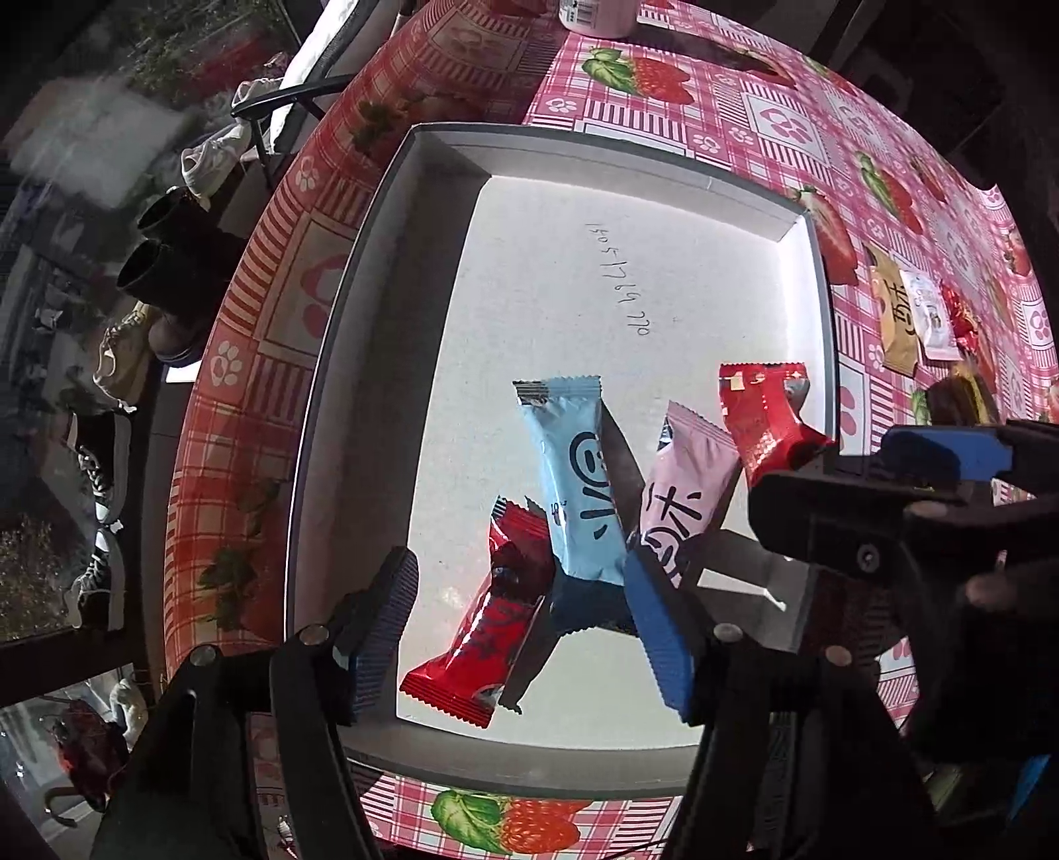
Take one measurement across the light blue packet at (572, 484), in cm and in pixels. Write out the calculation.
Actual size ≈ 7.8 cm
Endpoints: (556, 377), (587, 580)
Size in the image = √((587 − 556)² + (580 − 377)²) = 205 px
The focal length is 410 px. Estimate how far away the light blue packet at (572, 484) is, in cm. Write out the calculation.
Distance from the camera = focal length × actual size ÷ size in the image = 410 × 7.8 ÷ 205 = 15.6 cm
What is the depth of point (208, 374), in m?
0.12
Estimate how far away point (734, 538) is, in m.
0.16
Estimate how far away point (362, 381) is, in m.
0.17
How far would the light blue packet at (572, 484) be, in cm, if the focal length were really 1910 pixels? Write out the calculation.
Distance from the camera = focal length × actual size ÷ size in the image = 1910 × 7.8 ÷ 205 = 72.7 cm
